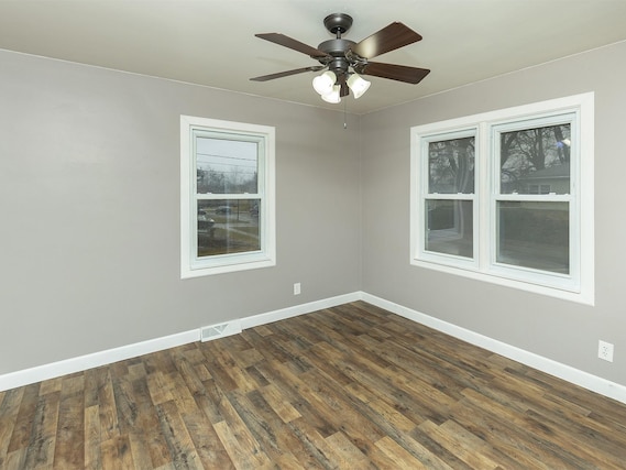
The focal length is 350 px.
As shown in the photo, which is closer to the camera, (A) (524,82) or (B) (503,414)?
(B) (503,414)

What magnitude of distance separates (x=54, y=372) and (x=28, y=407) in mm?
426

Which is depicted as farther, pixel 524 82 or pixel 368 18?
pixel 524 82

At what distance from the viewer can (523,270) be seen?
3.14 metres

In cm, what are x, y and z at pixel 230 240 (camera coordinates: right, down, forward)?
(-90, 6, 383)

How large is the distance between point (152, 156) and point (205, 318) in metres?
1.66

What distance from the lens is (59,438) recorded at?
2152 millimetres

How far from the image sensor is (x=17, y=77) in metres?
2.65

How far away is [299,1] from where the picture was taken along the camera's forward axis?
1944 mm

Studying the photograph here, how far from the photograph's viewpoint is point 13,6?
203cm

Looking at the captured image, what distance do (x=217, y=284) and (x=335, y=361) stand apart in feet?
4.74

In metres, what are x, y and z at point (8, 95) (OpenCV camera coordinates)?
(-2.27, -1.04, 2.62)

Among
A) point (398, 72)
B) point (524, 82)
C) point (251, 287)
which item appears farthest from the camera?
point (251, 287)

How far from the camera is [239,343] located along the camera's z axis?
3.47 metres

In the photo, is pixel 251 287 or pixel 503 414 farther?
pixel 251 287

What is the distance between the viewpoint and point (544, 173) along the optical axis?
294cm

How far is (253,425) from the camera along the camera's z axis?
2.26 meters

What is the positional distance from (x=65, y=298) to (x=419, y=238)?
350 cm

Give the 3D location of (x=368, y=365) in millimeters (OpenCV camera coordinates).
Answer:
(479, 1139, 3026)

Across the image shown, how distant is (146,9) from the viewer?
2056 millimetres

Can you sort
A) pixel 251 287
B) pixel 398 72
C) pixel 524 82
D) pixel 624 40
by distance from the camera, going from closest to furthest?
pixel 398 72 < pixel 624 40 < pixel 524 82 < pixel 251 287

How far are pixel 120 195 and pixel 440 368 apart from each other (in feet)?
10.4

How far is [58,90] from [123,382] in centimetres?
237
